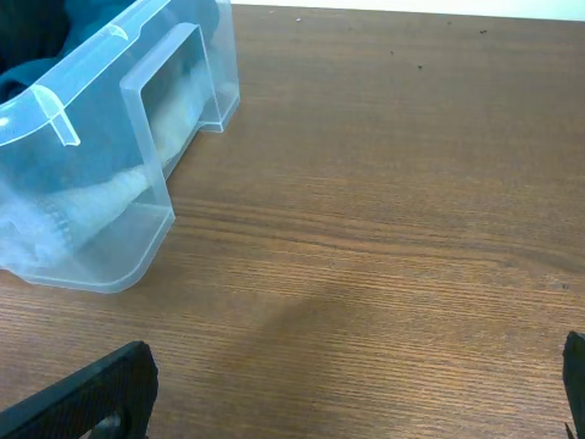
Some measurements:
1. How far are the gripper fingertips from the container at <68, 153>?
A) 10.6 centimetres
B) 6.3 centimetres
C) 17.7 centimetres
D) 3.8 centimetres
C
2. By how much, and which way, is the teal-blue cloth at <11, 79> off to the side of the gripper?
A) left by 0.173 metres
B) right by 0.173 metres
A
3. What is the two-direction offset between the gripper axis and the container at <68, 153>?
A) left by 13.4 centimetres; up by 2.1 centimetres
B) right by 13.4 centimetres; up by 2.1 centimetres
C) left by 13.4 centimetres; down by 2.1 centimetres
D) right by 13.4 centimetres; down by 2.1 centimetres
A
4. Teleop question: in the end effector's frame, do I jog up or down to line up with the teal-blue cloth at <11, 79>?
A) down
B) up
B
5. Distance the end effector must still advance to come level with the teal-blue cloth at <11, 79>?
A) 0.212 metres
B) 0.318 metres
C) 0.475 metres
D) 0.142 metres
D
